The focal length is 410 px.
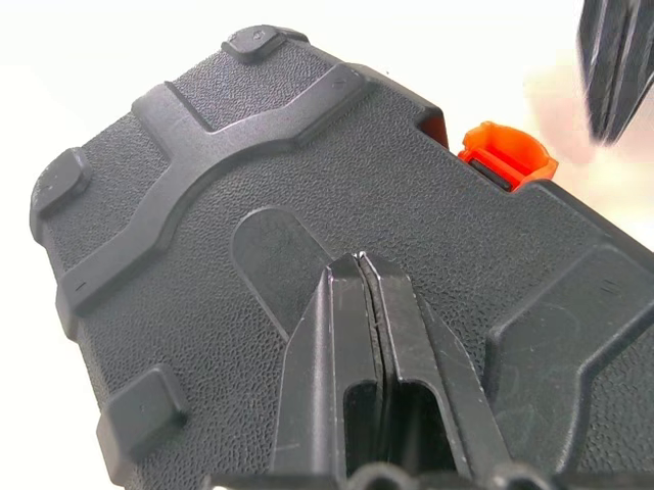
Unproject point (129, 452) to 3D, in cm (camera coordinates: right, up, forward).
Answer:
(-5.1, -5.4, 10.4)

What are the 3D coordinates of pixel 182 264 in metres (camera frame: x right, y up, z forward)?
(-0.047, -0.006, 0.131)

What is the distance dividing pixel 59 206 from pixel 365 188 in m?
0.12

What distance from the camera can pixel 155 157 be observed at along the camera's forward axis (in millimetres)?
161

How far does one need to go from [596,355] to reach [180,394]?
10.0cm

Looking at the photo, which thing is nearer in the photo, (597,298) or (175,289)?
(597,298)

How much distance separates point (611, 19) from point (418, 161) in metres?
0.09

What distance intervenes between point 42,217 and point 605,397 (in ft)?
0.64

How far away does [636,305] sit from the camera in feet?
0.30

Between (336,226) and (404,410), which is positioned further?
(336,226)

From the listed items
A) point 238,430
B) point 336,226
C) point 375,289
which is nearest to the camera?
point 375,289

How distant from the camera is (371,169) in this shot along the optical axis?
0.13 metres

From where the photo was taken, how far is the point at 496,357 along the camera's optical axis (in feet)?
0.29

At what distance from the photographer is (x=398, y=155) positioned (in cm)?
12.9

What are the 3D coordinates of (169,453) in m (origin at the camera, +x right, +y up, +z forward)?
(-0.040, -0.053, 0.102)

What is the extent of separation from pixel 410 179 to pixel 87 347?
11.5 cm

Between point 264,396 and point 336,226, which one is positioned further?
point 336,226

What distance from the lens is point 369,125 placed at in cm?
13.9

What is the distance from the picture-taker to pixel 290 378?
6.1cm

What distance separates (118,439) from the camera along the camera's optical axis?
107mm

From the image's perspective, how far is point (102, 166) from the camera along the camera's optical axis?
0.552 ft

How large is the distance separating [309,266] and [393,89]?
7.4 cm

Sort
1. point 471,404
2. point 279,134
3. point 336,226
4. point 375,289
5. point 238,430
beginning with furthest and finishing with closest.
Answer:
point 279,134
point 336,226
point 238,430
point 375,289
point 471,404
